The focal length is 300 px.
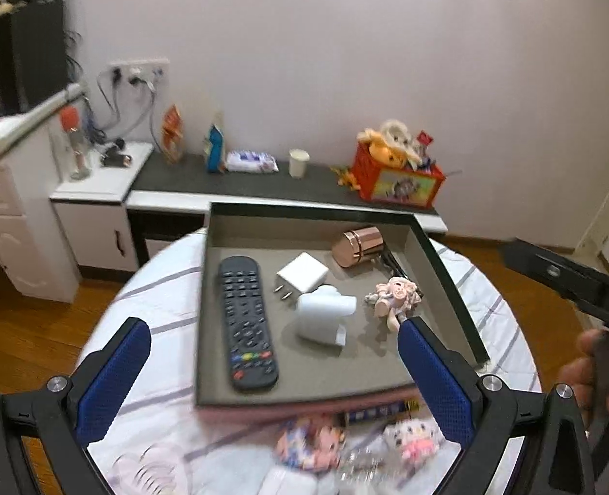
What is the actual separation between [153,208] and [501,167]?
5.609 feet

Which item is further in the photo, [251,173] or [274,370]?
[251,173]

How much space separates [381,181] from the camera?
1.06 meters

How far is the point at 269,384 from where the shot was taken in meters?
0.25

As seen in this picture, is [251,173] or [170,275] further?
[251,173]

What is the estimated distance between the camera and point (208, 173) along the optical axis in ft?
3.40

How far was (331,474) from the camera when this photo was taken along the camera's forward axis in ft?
0.68

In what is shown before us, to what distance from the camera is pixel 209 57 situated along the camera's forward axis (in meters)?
0.88

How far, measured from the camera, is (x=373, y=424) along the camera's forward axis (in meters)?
0.25

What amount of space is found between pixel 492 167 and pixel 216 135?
4.624 ft

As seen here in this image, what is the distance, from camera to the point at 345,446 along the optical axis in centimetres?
22.8

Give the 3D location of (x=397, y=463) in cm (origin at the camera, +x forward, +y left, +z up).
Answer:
(21.0, -9.0, -19.4)

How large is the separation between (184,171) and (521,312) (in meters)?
1.94

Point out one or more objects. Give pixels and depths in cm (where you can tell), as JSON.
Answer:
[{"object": "tray", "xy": [328, 392]}, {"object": "white case", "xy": [286, 492]}, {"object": "small pink doll", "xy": [396, 295], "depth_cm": 29.1}, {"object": "white charger", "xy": [303, 275], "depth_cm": 33.2}, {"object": "black remote", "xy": [247, 319], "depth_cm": 28.6}, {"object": "rounded white plug", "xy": [325, 314], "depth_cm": 27.4}]

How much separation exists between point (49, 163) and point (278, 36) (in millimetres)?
919

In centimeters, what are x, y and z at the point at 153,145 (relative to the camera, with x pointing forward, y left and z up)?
(107.1, 61.8, 42.0)

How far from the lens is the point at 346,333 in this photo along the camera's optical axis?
0.32m

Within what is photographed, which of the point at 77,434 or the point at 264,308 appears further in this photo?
the point at 264,308
